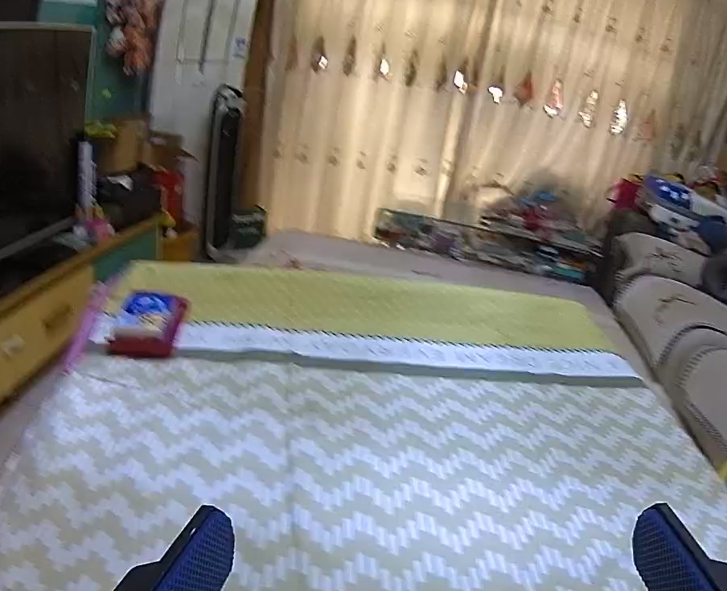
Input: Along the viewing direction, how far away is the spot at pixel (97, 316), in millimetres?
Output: 493 mm
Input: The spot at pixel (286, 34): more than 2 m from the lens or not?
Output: Yes
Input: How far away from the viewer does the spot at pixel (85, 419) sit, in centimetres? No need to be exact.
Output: 35 cm
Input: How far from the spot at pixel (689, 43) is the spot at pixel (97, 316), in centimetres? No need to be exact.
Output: 327 cm
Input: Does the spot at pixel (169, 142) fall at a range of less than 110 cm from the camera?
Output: No
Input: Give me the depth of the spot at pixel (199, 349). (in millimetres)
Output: 471 mm
